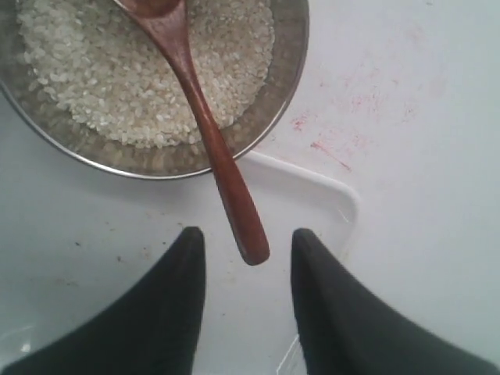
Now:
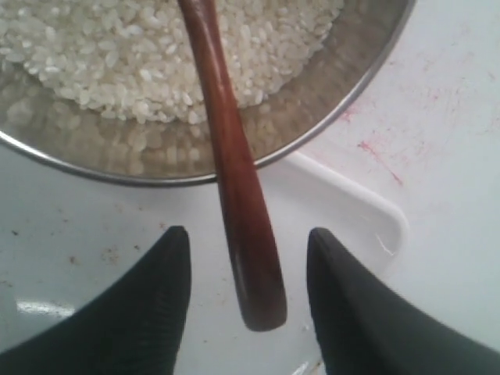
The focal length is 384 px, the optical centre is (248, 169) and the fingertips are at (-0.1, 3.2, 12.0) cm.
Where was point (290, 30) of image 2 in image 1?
[242, 77]
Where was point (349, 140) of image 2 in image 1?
[304, 143]
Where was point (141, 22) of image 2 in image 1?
[153, 87]
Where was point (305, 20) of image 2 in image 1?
[251, 69]
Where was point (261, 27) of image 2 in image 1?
[224, 78]
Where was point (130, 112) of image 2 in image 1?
[153, 142]
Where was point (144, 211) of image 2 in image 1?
[166, 215]
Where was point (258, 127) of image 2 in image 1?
[235, 139]
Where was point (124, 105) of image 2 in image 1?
[149, 138]
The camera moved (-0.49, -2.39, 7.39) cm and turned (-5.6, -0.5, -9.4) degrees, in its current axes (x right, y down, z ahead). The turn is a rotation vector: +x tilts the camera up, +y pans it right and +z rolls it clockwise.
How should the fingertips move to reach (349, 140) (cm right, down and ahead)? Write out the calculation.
In image 1: (304, 143)
Lens distortion: small
With the camera's turn undone = (304, 143) rotated by (5.6, 0.5, 9.4) degrees = (315, 115)
Parallax in x = 315 - 349 = -34 px
Pixels from centre = 315 - 248 = 67 px
Depth = (focal length * move right - pixels from centre * move ahead) / parallax = (384 * (-0.49) - 67 * 7.39) / (-34) = (-188.16 - 495.13) / (-34) = -683.29 / (-34) = 20.1 cm
Right of the camera = (x - centre x) * depth / focal length = (349 - 248) * 20.1 / 384 = 5.3 cm
Down from the camera = (y - centre y) * depth / focal length = (140 - 169) * 20.1 / 384 = -1.5 cm
Offset = (right, down, depth) - fingertips = (5.3, -1.5, 20.1) - (-0.1, 3.2, 12.0) = (5.4, -4.7, 8.1) cm
Between the fingers? no
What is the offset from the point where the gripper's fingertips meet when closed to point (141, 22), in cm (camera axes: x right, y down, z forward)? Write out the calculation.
In image 1: (153, 87)
Lens distortion: small
With the camera's turn undone = (153, 87) rotated by (5.6, 0.5, 9.4) degrees = (172, 32)
Parallax in x = 172 - 141 = 31 px
Pixels from centre = 172 - 248 = -76 px
Depth = (focal length * move right - pixels from centre * move ahead) / parallax = (384 * (-0.49) - (-76) * 7.39) / 31 = (-188.16 - (-561.64)) / 31 = 373.48 / 31 = 12.0 cm
Right of the camera = (x - centre x) * depth / focal length = (141 - 248) * 12.0 / 384 = -3.3 cm
Down from the camera = (y - centre y) * depth / focal length = (22 - 169) * 12.0 / 384 = -4.6 cm
Offset = (right, down, depth) - fingertips = (-3.3, -4.6, 12.0) - (-0.1, 3.2, 12.0) = (-3.2, -7.8, 0.0) cm
Between the fingers? no
